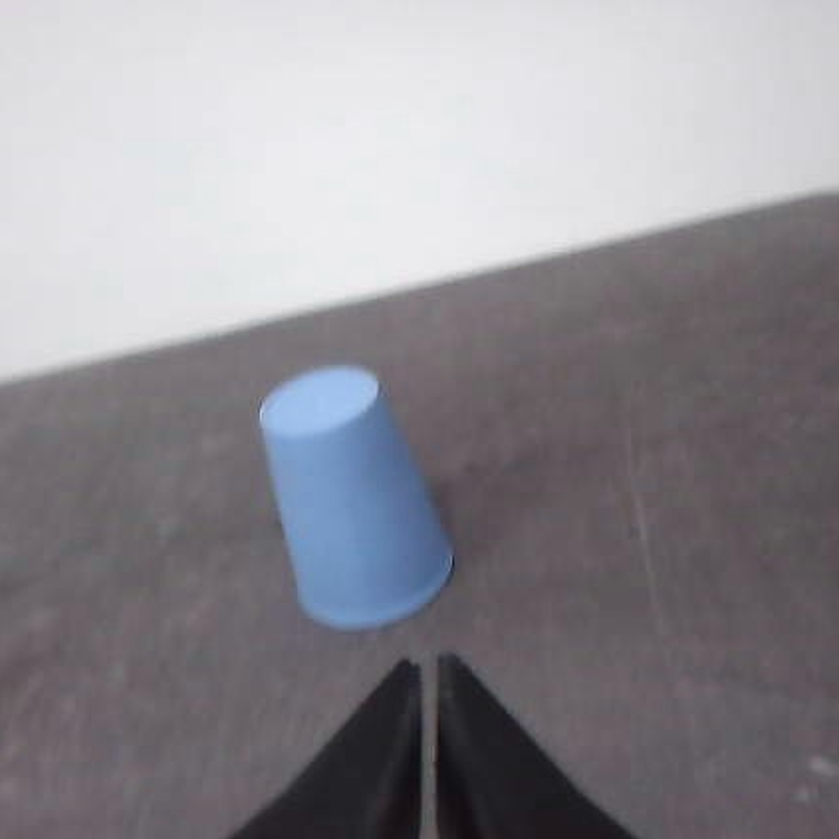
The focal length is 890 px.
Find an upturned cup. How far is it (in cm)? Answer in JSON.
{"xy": [350, 498], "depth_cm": 40.2}
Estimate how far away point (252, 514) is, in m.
0.534
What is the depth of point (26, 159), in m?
0.683
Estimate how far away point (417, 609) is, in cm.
43.7
